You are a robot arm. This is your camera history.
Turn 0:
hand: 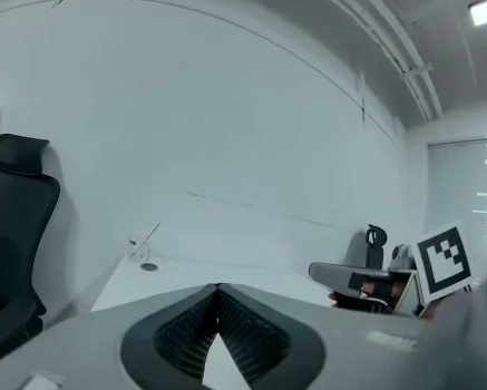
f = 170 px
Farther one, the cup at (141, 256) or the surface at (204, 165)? Looks like the surface at (204, 165).
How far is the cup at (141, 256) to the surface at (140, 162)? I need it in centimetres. Roughly 39.3 centimetres.
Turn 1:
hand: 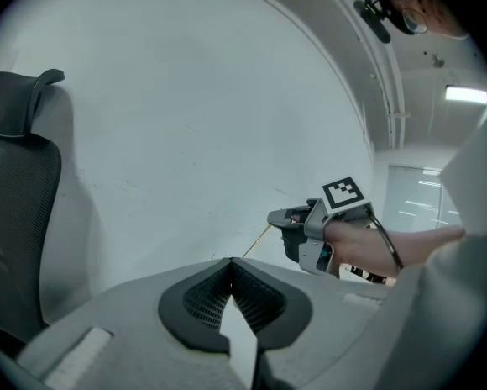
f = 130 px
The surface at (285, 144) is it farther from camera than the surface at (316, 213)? yes
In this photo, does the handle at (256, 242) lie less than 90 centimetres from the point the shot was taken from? yes
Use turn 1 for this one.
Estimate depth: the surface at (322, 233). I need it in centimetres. The surface at (322, 233) sits about 16.4 centimetres away.
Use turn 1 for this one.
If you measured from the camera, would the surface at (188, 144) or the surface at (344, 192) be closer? Pretty sure it's the surface at (344, 192).
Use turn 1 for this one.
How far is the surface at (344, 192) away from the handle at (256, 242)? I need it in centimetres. Close to 31.2 centimetres.
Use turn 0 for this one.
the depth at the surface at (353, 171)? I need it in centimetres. 121.5 centimetres from the camera.
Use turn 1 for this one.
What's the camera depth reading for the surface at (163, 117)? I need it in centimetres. Roughly 22.5 centimetres.
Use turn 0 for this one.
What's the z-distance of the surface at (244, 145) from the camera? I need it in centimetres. That's 82.8 centimetres.
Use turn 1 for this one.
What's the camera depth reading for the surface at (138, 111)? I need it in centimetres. It's 19.3 centimetres away.
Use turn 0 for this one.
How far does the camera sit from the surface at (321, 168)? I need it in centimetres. Looks like 105.4 centimetres.
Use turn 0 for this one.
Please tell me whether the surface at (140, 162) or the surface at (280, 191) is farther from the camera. The surface at (280, 191) is the more distant one.
